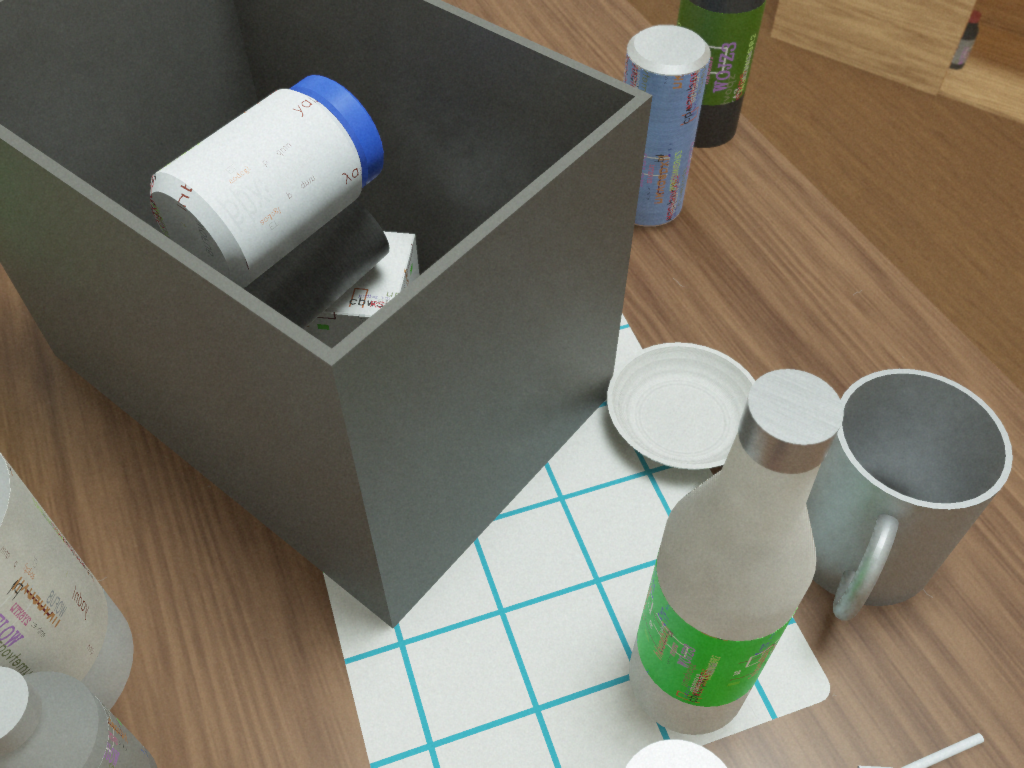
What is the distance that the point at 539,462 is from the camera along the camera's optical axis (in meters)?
0.552

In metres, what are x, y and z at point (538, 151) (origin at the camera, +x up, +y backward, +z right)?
(0.120, -0.486, 0.014)

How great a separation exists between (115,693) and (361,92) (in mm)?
353

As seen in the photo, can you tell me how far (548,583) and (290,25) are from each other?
0.356 m

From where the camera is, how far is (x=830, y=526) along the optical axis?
480mm

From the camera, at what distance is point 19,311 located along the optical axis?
638 millimetres

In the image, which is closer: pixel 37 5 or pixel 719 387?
pixel 37 5

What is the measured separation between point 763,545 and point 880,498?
0.129 meters

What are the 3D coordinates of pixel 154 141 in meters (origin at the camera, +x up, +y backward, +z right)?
(0.150, -0.585, -0.221)

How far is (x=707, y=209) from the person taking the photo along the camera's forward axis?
0.703 meters

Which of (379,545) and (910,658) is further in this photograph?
(910,658)

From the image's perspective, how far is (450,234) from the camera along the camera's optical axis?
0.587 metres

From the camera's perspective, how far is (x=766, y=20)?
224.5cm

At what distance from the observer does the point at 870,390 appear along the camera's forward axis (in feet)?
1.586

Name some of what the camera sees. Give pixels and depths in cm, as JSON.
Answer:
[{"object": "mug", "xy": [915, 459], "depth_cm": 52.0}, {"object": "jar", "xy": [268, 178], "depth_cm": 41.5}]

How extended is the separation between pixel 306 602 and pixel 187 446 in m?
0.114

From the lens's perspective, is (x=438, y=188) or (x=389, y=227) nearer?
(x=438, y=188)

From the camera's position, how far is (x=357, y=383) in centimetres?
34.5
